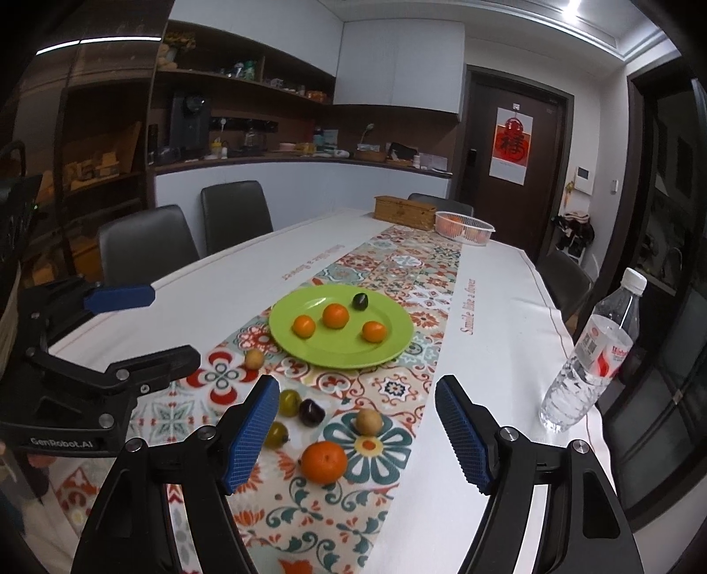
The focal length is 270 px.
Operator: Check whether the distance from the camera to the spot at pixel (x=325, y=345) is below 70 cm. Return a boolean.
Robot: true
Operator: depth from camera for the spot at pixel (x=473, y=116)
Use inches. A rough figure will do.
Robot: About 71 in from the camera.
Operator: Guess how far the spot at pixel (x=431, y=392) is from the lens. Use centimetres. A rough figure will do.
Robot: 32 cm.
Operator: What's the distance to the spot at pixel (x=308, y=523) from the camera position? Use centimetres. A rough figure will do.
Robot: About 17 cm.
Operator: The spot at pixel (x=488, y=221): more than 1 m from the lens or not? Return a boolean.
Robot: true
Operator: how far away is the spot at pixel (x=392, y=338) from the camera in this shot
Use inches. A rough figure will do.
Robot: That's 15 in.
